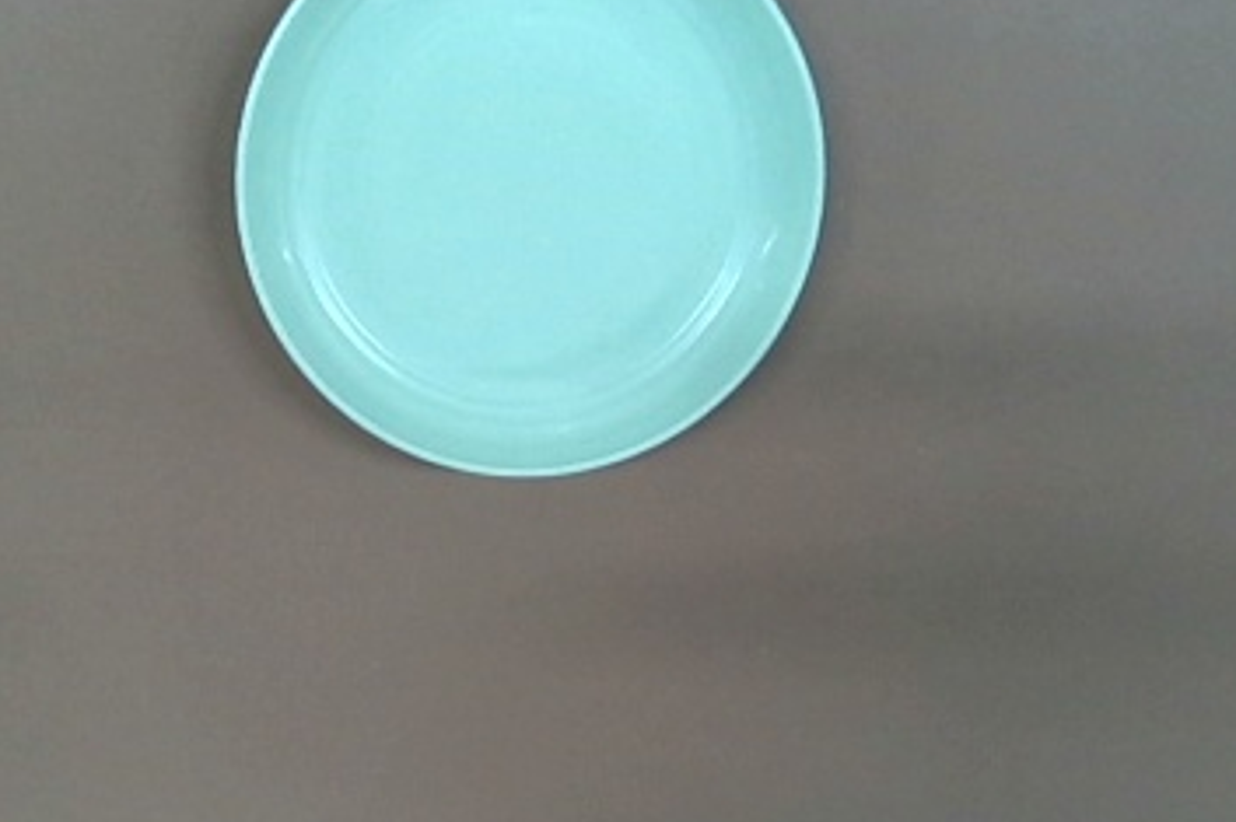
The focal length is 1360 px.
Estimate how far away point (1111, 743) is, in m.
0.564
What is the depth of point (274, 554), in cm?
52.4
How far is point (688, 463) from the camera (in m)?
0.517
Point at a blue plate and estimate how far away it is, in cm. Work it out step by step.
Location: (530, 131)
Opposite edges: (239, 174), (824, 174)
Size in pixels = 824 - 239 = 585 px
Real size: about 19.7 cm
Distance = focal length * real size / size in pixels = 1360 * 19.7 / 585 = 45.8 cm
